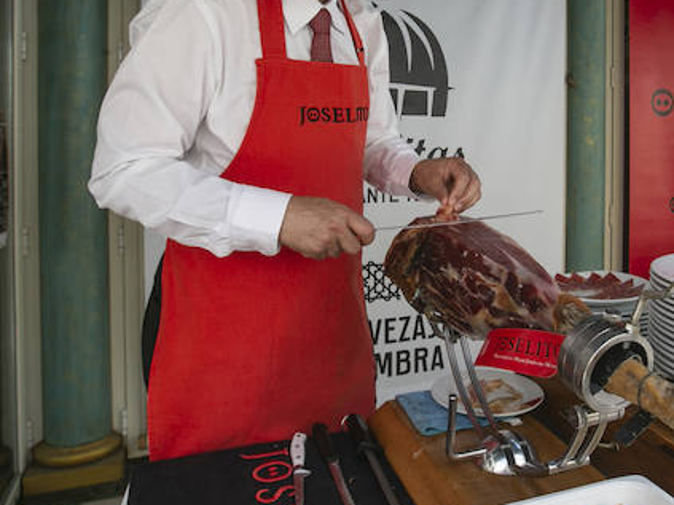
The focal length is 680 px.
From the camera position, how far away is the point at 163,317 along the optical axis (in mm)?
1684

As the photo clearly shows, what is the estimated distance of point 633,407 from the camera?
106 centimetres

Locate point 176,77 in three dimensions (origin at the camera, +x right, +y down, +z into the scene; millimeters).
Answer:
(-325, -371, 1472)

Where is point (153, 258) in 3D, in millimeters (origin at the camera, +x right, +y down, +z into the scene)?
(-689, 7, 2884)

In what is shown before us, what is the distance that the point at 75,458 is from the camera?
3.00 meters

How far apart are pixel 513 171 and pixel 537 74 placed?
1.64 feet

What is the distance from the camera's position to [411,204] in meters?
3.07

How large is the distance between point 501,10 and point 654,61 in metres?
0.99

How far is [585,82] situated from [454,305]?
8.37ft

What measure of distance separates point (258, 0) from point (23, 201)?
1714 millimetres

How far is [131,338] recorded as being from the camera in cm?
312

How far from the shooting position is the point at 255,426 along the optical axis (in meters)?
1.64

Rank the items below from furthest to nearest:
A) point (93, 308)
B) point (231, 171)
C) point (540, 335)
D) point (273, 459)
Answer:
point (93, 308)
point (231, 171)
point (273, 459)
point (540, 335)

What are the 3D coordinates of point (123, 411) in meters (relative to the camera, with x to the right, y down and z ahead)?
(-0.84, 0.63, 3.14)

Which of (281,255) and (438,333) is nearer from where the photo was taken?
(438,333)

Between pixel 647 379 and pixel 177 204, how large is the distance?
93cm

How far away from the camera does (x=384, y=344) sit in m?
3.15

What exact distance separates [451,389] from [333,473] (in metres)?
0.31

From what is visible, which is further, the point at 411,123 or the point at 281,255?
the point at 411,123

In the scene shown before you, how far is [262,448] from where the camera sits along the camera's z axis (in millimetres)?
1289

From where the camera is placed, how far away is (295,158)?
62.8 inches

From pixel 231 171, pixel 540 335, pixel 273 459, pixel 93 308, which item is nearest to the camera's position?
pixel 540 335

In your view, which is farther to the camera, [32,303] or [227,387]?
[32,303]
